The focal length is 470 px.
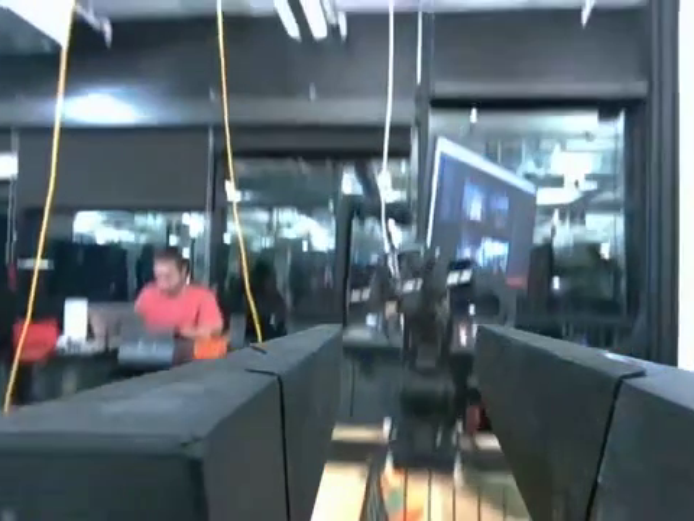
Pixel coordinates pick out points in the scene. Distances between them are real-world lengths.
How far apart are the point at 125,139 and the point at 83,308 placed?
4.046 ft

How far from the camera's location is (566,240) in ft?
10.07

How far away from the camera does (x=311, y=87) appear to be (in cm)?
325.9

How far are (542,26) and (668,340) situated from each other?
10.020 ft

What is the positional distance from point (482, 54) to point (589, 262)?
5.151 feet

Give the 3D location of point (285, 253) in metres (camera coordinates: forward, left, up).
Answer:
(3.335, 0.428, 0.044)

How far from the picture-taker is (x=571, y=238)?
10.062 feet

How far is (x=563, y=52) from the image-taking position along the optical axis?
303.9 centimetres

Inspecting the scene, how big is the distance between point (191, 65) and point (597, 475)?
12.370ft

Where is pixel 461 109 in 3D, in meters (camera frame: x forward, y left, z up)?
(3.182, -0.792, 1.036)

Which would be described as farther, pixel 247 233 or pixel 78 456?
pixel 247 233

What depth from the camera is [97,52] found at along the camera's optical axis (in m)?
3.45

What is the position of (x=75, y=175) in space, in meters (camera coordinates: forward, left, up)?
(3.442, 1.942, 0.606)

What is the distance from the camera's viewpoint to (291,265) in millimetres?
3324

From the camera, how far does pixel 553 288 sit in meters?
3.05

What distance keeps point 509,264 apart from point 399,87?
2.21 meters

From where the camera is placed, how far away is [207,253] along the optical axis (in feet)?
10.93

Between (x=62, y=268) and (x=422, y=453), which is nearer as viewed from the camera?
(x=422, y=453)

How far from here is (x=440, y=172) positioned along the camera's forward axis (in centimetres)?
111.3

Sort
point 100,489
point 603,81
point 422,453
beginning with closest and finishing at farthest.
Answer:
1. point 100,489
2. point 422,453
3. point 603,81

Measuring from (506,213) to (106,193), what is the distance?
9.947 feet

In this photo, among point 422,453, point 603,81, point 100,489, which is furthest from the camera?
point 603,81

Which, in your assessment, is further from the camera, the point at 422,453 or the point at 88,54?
the point at 88,54
